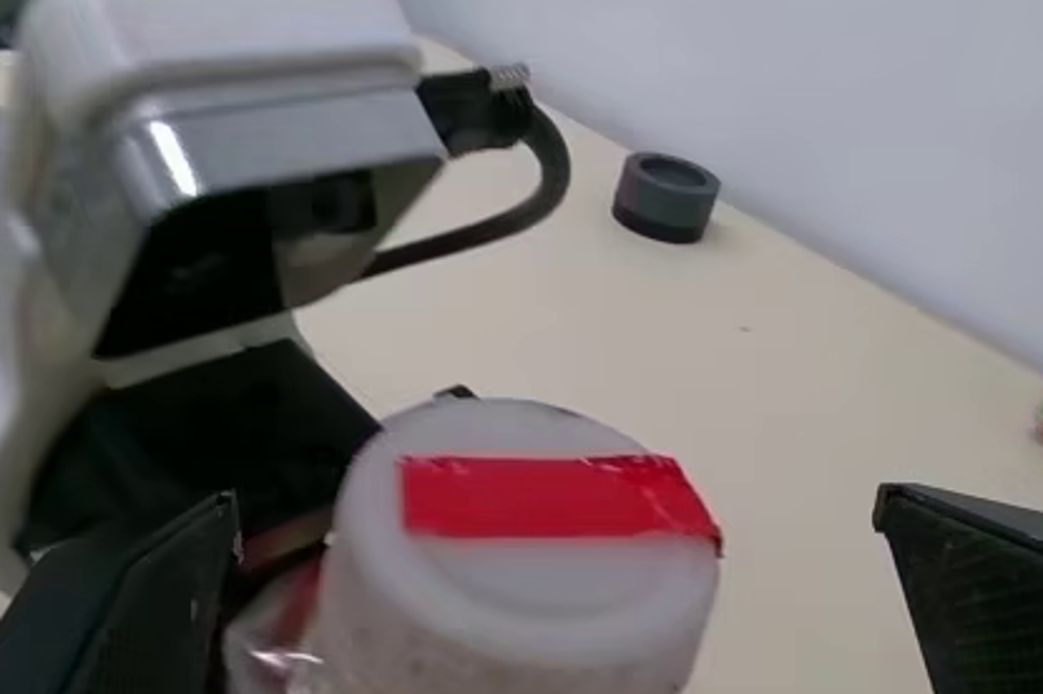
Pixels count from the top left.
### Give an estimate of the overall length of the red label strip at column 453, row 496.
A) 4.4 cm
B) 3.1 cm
B

